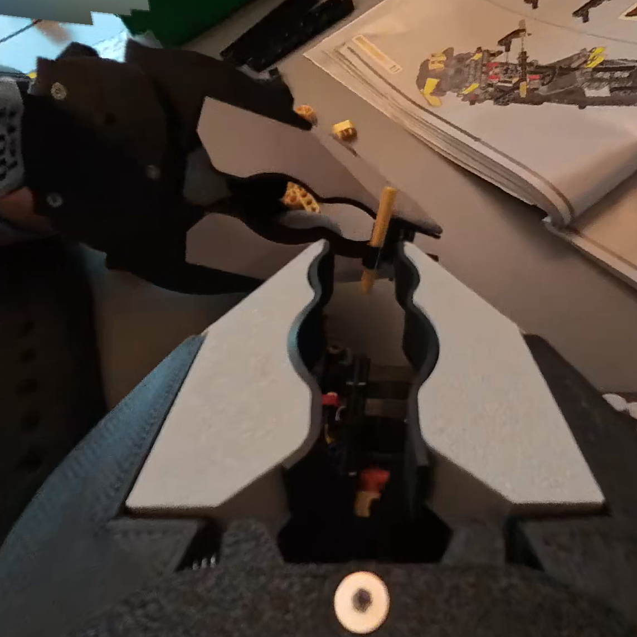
range to pixel 195,280	19.4 centimeters.
pixel 439,602 distance from viewpoint	5.0 centimeters.
pixel 77,480 camera distance	7.3 centimeters.
